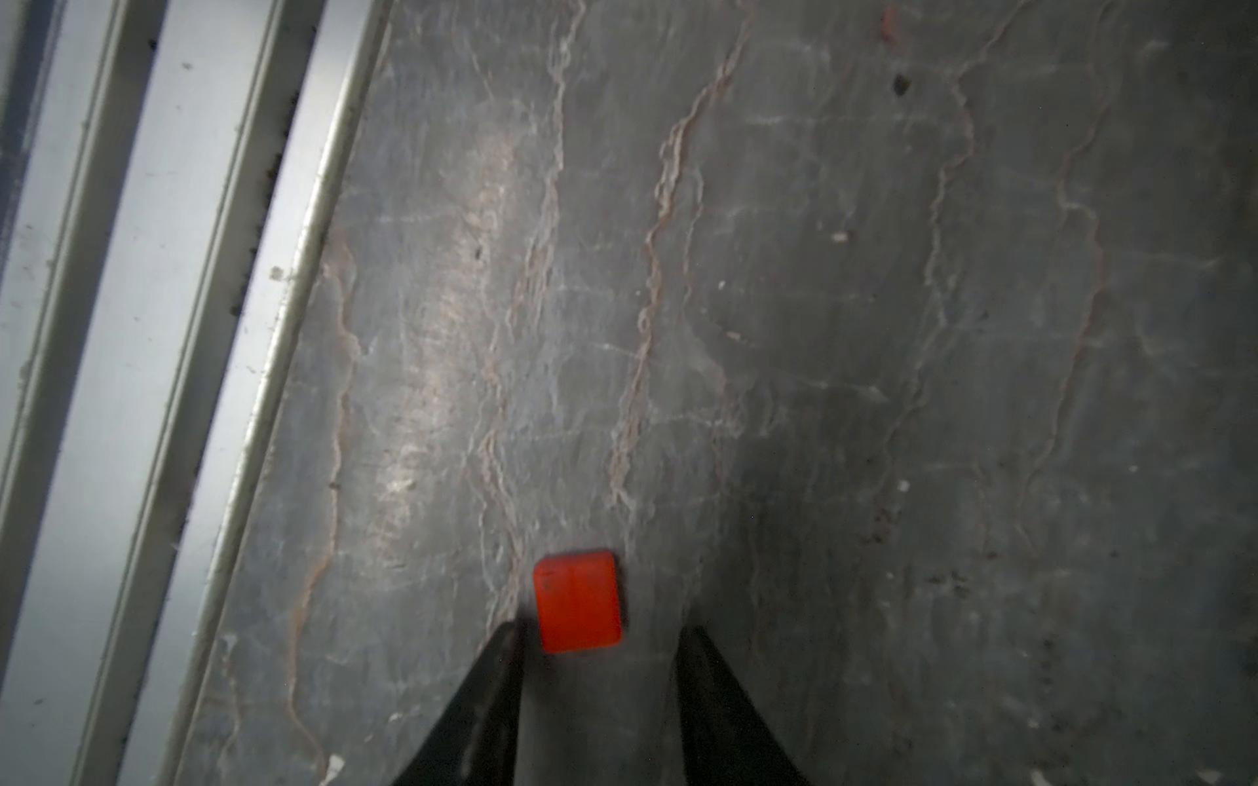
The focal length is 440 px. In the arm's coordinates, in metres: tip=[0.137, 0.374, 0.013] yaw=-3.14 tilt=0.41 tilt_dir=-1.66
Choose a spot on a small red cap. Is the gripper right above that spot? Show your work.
Small red cap: pixel (577, 601)
Where the gripper would land: (611, 646)
Gap right in the picture ≈ -0.007 m
Gap up in the picture ≈ 0.011 m
Picture right, in the arm's axes = (cos(yaw), sin(yaw)) = (cos(-3.14), sin(-3.14)) = (-1.000, -0.002)
Picture up, in the arm's axes = (-sin(yaw), cos(yaw)) = (0.002, -1.000)
Move = gap right × picture right + gap up × picture up = -0.007 × (-1.000, -0.002) + 0.011 × (0.002, -1.000) = (0.007, -0.011) m
New position = tip + move = (0.137, 0.374) + (0.007, -0.011) = (0.144, 0.363) m
Length of the move = √(0.007² + (-0.011)²) = 0.013 m
Lined up (within 0.02 m)? 0.013 < 0.02, so yes
